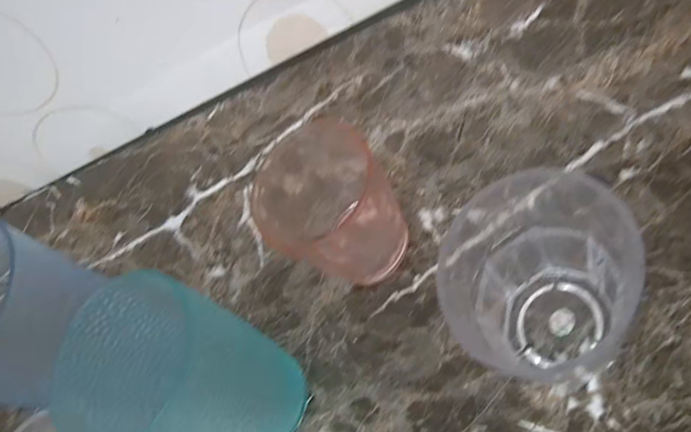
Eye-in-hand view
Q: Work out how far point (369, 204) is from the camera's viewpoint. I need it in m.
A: around 0.284 m
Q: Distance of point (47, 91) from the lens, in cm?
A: around 51.9 cm
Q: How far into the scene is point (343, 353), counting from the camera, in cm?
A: around 33.3 cm
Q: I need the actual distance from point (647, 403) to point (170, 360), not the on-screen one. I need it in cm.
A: around 22.8 cm
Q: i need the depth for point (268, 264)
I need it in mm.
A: around 391 mm
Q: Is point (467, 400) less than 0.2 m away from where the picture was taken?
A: no
